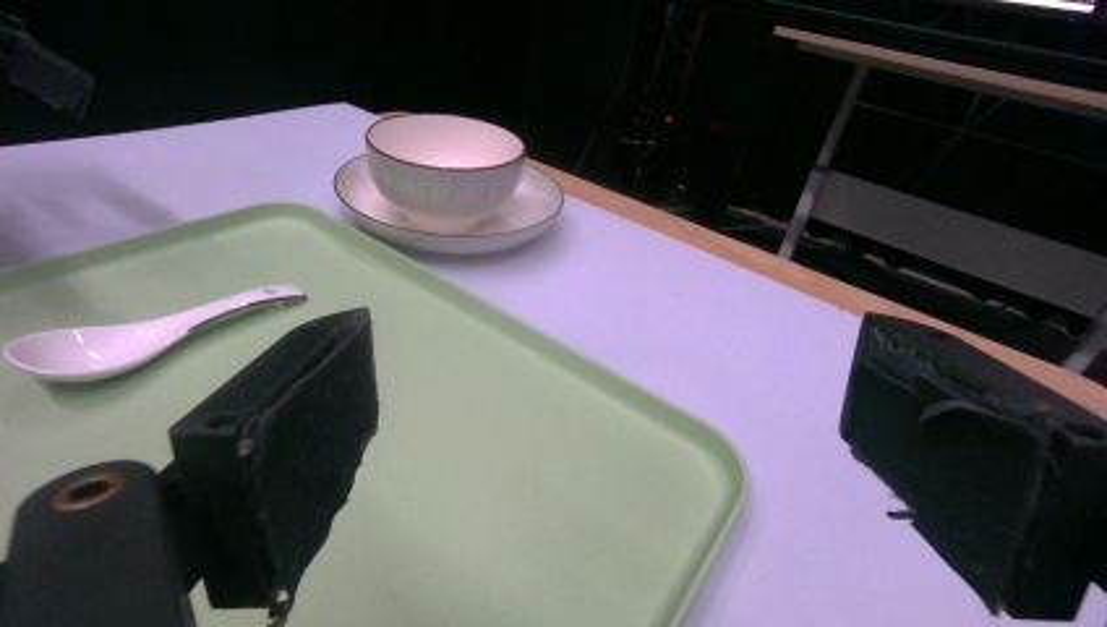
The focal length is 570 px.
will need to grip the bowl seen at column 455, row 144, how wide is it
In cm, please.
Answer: 10.2 cm
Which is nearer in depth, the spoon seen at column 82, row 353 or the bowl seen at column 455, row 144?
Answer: the spoon
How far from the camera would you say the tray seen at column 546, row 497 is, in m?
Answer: 0.250 m
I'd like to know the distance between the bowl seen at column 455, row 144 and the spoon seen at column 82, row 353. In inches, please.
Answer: 11.3 in
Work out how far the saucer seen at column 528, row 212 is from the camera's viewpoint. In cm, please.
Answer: 45.5 cm
